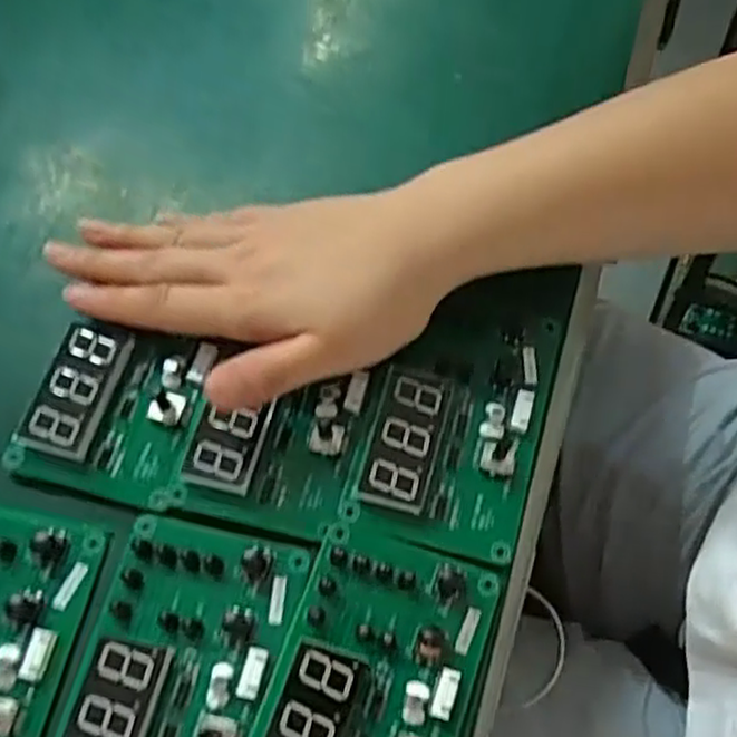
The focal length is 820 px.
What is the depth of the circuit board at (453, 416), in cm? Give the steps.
Endpoints: (453, 297), (396, 535)
Real size ≈ 10.8 cm
Size in the image = √((453 - 396)² + (535 - 297)²) = 245 px
Depth = focal length × real size / size in the image = 820 × 10.8 / 245 = 36.1 cm
